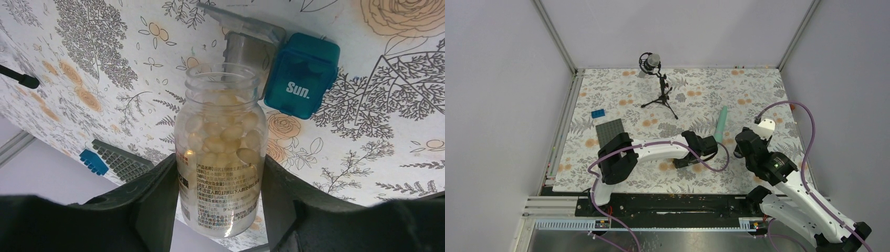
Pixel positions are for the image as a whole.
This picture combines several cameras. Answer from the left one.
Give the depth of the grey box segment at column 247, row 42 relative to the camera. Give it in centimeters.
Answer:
12.6cm
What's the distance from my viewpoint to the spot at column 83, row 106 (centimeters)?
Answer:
31.6cm
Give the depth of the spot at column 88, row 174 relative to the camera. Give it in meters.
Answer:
0.685m
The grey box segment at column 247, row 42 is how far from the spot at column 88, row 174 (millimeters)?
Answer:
728mm
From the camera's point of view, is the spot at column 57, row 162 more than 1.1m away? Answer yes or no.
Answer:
No
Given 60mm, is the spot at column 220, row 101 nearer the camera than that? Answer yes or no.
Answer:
No
